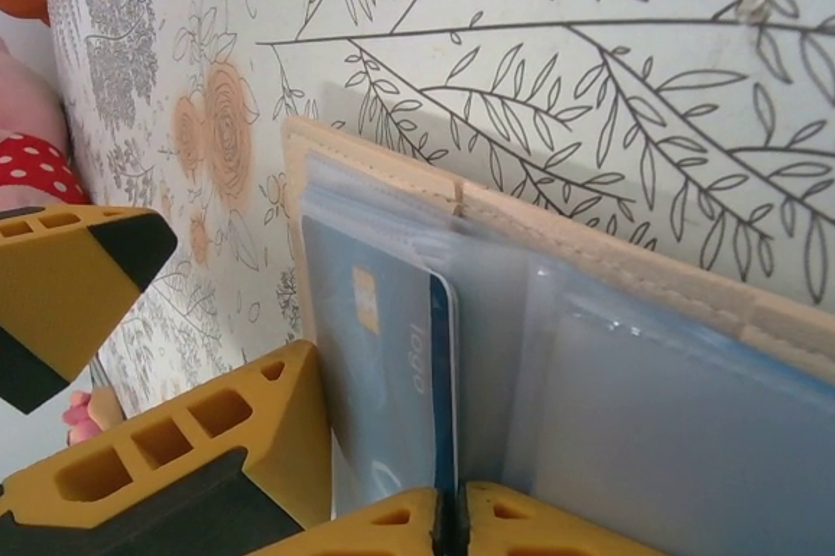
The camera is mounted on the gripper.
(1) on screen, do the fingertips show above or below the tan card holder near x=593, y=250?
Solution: below
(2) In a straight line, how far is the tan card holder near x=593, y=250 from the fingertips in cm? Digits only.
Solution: 4.9
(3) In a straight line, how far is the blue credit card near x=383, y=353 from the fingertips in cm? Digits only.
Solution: 3.2
